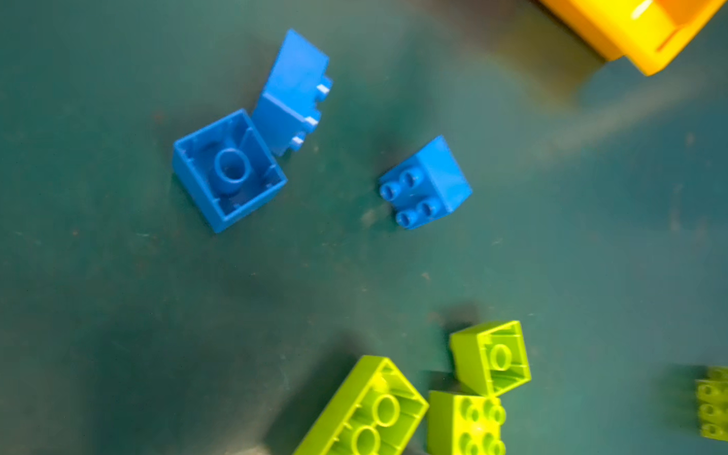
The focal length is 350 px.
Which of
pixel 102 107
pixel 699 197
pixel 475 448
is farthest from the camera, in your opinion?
pixel 699 197

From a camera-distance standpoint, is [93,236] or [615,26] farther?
[615,26]

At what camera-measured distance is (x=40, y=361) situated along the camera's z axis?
0.330ft

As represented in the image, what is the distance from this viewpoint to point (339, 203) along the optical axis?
0.181 meters

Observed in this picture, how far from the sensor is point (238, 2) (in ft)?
0.572

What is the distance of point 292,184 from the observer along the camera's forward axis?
0.169m

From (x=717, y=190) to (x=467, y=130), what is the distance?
36.6 cm

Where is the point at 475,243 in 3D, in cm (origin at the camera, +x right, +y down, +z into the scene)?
(6.7, 1.2, 23.0)

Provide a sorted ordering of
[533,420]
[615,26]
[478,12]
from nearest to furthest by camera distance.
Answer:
[533,420] < [478,12] < [615,26]

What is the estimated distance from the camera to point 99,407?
106 mm

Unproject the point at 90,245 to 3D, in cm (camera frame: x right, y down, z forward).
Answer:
(-10.4, 0.6, 11.7)

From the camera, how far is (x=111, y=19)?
0.462ft

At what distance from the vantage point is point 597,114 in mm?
335

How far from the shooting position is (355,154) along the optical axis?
19.3cm

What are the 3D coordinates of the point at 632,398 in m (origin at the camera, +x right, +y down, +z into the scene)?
(0.208, 0.127, 0.291)

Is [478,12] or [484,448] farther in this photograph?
[478,12]

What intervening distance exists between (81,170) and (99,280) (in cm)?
4.0

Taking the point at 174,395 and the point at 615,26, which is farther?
the point at 615,26

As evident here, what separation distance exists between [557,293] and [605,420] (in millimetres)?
97

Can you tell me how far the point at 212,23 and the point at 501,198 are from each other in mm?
194

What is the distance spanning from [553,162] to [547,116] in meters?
0.033

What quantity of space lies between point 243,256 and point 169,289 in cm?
3.3

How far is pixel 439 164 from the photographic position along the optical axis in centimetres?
17.8
